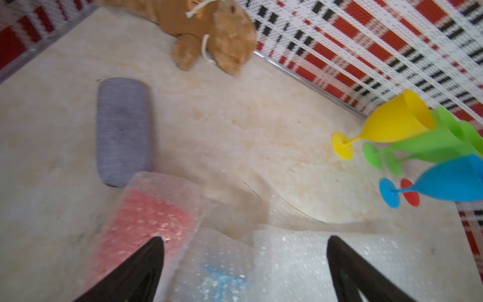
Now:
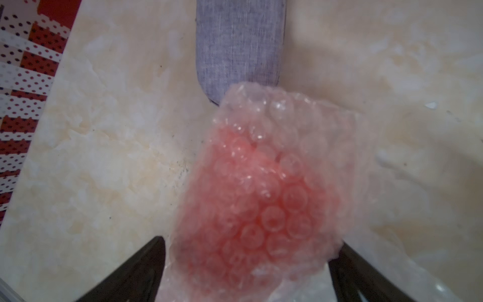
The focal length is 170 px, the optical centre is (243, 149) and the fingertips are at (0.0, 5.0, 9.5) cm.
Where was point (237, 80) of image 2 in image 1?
[127, 170]
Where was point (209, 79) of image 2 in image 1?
[108, 172]
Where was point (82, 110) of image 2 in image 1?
out of view
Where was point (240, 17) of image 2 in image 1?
[127, 142]
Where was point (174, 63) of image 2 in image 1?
[67, 164]
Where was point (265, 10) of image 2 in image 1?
[140, 138]
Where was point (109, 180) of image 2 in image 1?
out of view
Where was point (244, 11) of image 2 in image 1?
[128, 139]
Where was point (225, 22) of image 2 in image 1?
[118, 144]
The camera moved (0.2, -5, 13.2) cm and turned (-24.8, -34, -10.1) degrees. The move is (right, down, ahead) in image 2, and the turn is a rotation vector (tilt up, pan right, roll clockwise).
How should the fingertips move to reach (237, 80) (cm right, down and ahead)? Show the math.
Match in image 1: (127, 170)
Lens distortion: small
Corrected for the turn = (127, 170) rotated by (24.8, 34, 10.1) degrees = (245, 86)
Shift in x = 245 - 237 = 8 px, too small to triangulate
Depth ≈ 11.1 cm
Right of the camera ≈ -0.4 cm
Down from the camera ≈ -4.2 cm
From the fingertips = (right, down, depth) - fingertips = (-0.4, -4.2, 11.1) - (0.0, 5.0, 9.5) = (-0.4, -9.2, 1.6) cm
If I closed now, would that point be between the fingertips? no
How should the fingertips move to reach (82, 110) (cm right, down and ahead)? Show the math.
Match in image 1: out of view, so can't triangulate
Depth ≈ 17.8 cm
Right of the camera ≈ -17.0 cm
Down from the camera ≈ -3.8 cm
From the fingertips = (right, down, depth) - fingertips = (-17.0, -3.8, 17.8) - (0.0, 5.0, 9.5) = (-17.0, -8.8, 8.3) cm
If I closed now, would that point be between the fingertips? no
